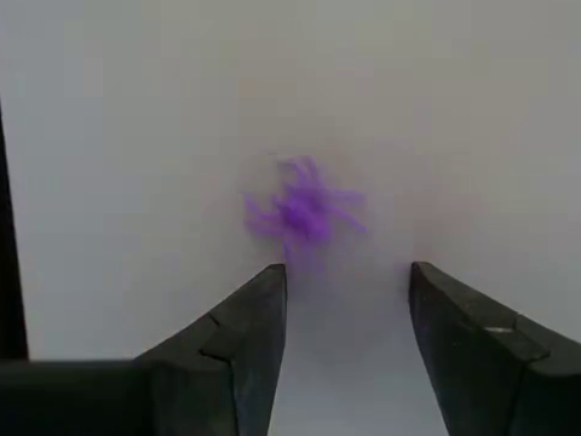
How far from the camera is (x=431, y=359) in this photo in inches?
3.63

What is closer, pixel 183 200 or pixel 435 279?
pixel 435 279

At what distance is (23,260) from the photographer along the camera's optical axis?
0.118 m

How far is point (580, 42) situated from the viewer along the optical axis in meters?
0.098

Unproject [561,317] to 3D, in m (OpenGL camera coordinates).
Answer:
(0.071, -0.026, -0.098)

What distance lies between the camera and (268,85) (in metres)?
0.108

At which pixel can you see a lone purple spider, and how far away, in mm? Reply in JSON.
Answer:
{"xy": [300, 208], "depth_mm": 108}

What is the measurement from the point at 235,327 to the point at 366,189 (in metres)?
0.055

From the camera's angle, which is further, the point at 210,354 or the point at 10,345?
the point at 10,345

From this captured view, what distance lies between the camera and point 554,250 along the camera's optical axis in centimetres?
9.8

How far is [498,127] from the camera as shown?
10.0cm

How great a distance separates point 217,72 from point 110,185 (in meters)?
0.044

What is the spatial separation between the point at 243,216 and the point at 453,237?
57 millimetres

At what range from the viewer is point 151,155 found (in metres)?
0.112

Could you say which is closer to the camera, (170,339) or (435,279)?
(170,339)

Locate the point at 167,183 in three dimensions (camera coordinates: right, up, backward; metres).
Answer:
(-0.034, 0.010, -0.112)

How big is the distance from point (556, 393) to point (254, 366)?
0.046 meters

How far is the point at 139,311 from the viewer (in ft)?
0.371
